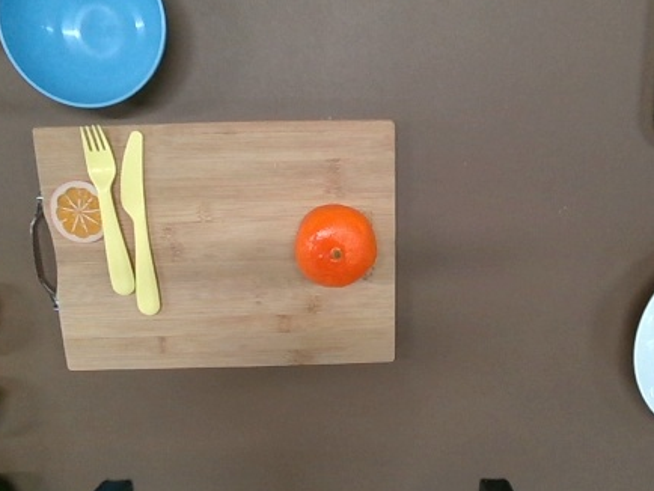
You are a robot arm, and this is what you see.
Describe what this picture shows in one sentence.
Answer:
A wooden cutting board with a metal handle lies on a brown surface, holding a yellow fork and knife, a citrus slice and a whole orange fruit, with a blue bowl at the top left and part of a white dish at the right edge.
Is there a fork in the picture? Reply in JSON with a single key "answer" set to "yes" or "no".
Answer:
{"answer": "yes"}
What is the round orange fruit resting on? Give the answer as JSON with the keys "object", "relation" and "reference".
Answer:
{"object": "round orange fruit", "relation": "on", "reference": "wooden cutting board"}
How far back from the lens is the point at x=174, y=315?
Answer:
57.3 cm.
